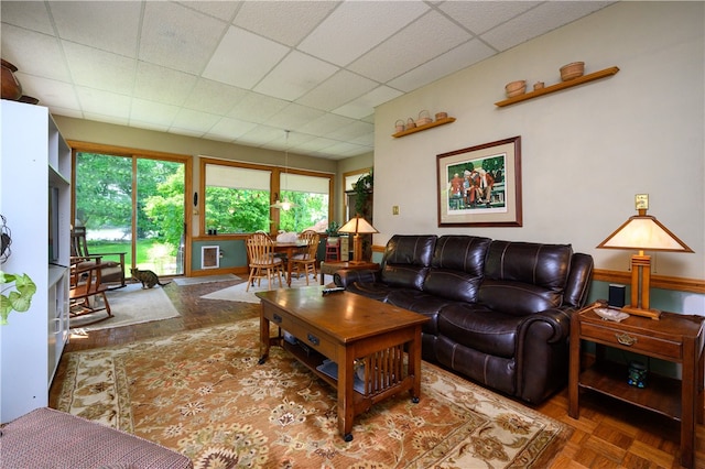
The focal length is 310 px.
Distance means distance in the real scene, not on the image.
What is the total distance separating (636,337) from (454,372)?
1138mm

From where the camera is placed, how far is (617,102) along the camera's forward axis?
227 centimetres

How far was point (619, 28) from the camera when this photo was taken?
226 cm

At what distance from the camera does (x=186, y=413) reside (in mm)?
1785

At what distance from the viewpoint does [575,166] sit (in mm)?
2488

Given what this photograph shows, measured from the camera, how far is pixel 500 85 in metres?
2.97

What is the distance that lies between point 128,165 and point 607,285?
698cm

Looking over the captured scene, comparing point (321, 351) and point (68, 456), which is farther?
point (321, 351)

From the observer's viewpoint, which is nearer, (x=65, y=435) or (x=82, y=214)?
(x=65, y=435)

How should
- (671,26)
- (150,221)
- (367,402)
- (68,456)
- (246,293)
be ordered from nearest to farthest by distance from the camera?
(68,456), (367,402), (671,26), (246,293), (150,221)

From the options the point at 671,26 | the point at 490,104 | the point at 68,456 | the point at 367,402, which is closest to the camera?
the point at 68,456

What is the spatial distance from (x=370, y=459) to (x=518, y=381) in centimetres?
104

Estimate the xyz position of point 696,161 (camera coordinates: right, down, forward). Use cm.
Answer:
(218, -46, 194)

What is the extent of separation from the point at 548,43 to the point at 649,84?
0.88m

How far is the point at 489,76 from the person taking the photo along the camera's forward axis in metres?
3.06

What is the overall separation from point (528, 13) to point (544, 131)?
920 mm

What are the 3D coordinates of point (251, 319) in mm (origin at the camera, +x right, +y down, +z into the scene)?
(-1152, 976, 3502)

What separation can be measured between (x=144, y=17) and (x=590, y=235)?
13.1ft

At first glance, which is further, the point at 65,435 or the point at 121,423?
the point at 121,423

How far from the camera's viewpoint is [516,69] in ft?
9.39

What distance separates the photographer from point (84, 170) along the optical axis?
5.18 m

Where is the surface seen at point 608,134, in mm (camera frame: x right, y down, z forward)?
(1933, -752, 2312)

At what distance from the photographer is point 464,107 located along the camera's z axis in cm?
327
